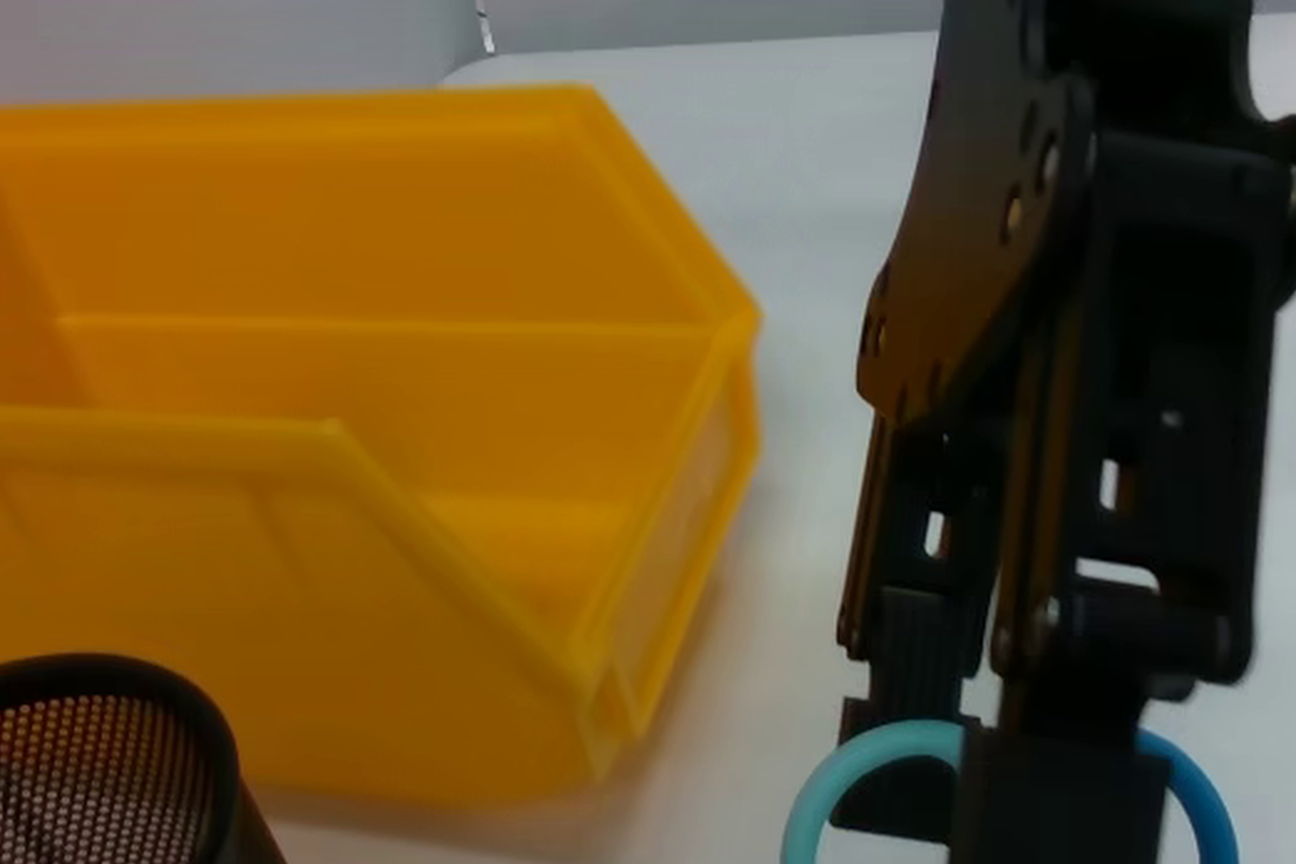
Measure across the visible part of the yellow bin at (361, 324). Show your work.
Actual size ~ 17.0 cm
Opposite edges: (317, 100), (317, 788)
Size in pixels = 788 - 100 = 688 px
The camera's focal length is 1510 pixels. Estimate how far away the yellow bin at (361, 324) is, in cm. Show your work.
Depth = focal length * actual size / size in pixels = 1510 * 17.0 / 688 = 37.3 cm
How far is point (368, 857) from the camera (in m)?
0.348
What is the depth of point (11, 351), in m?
0.421
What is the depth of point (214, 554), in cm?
30.0
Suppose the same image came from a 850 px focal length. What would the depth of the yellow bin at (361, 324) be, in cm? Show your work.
Depth = focal length * actual size / size in pixels = 850 * 17.0 / 688 = 21.0 cm
